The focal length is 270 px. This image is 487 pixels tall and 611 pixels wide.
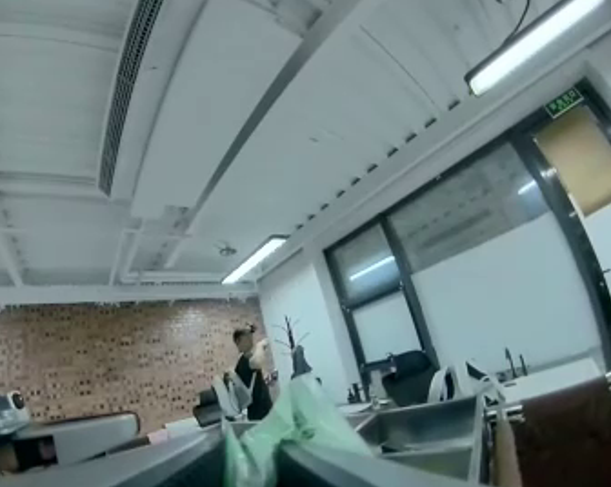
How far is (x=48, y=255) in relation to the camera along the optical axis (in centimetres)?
237.8

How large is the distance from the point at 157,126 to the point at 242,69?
1.851 ft

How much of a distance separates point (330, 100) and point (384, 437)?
2302 millimetres

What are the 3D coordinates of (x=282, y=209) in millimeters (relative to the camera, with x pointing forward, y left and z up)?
(3394, 270, 413)

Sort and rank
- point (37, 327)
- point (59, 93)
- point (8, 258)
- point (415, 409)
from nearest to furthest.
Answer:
point (415, 409) → point (59, 93) → point (8, 258) → point (37, 327)

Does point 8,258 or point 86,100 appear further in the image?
point 8,258

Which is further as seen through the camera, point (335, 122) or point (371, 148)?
point (371, 148)

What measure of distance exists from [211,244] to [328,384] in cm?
242.4

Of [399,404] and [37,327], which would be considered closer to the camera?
[399,404]

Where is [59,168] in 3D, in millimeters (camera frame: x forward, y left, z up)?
(1656, 1871, 696)

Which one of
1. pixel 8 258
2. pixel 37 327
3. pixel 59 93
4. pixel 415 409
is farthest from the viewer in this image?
pixel 37 327

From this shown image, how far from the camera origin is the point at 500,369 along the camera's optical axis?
2298 millimetres

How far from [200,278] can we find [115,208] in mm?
1772

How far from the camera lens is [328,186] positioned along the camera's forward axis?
3.26 metres

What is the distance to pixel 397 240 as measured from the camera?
3342 millimetres

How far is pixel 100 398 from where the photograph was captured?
2.45 meters

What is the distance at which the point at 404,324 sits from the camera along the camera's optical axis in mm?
3135

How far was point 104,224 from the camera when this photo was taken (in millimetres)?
2404

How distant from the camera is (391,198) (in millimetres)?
3306

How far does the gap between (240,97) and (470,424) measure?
1697 millimetres

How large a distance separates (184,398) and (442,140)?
436.5cm

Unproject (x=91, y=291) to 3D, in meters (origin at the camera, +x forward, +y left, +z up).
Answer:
(2.933, 2.811, -0.543)

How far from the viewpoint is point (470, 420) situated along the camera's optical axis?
429mm
